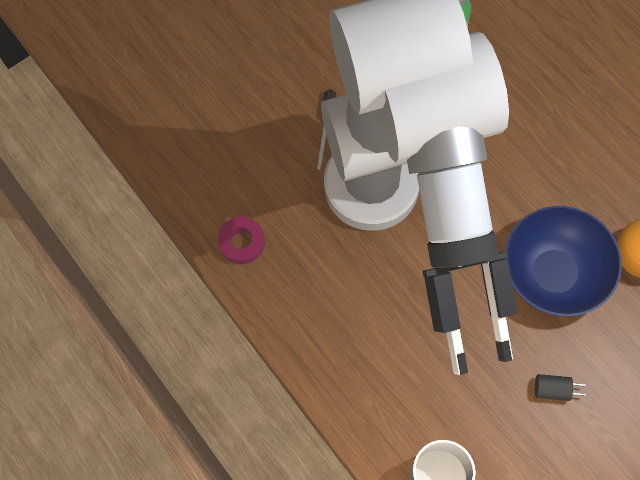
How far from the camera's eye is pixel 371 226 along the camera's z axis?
1372 mm

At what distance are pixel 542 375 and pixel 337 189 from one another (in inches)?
14.83

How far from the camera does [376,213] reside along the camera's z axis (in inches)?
53.68

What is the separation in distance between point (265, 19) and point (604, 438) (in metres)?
0.789

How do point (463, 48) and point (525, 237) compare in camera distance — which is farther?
point (525, 237)

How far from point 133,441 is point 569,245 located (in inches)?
43.28

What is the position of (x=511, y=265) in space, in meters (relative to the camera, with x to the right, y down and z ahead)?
(0.262, 0.035, 1.342)

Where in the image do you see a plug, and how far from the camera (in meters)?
(555, 387), 1.283 meters

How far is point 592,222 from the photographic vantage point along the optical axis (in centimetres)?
134.1

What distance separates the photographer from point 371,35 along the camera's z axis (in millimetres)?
903

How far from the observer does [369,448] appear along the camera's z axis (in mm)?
1290

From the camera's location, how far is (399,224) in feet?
4.575

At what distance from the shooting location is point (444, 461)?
4.194 ft

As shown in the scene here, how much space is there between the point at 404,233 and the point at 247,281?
232 mm

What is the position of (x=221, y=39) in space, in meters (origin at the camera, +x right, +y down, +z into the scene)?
(-0.151, -0.308, 1.503)

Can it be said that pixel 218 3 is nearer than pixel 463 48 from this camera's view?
No

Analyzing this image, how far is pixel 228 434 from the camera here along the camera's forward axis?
2.067 meters

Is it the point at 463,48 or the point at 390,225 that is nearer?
the point at 463,48
